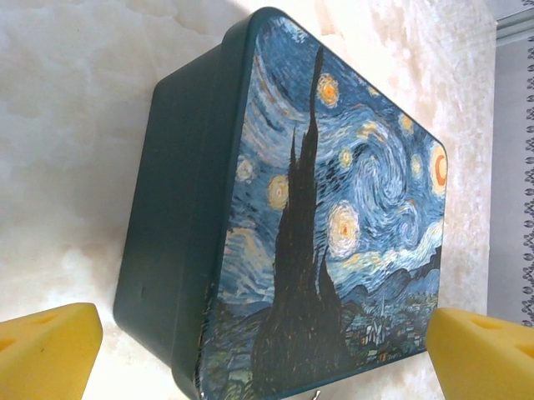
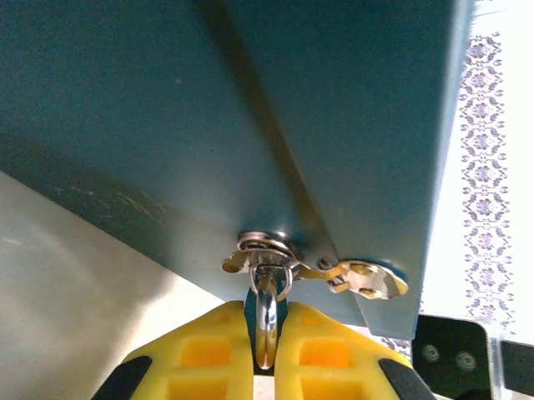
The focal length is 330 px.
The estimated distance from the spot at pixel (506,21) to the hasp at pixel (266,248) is 77.3 centimetres.
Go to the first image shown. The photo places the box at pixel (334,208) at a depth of 13.0 centimetres.
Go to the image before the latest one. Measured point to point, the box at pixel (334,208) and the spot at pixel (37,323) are 10.2 centimetres apart.
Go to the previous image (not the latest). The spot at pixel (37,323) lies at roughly 7.8 centimetres from the camera.
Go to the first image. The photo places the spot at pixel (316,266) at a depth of 12.4 centimetres.
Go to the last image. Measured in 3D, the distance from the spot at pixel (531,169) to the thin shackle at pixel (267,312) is 66.9 centimetres.
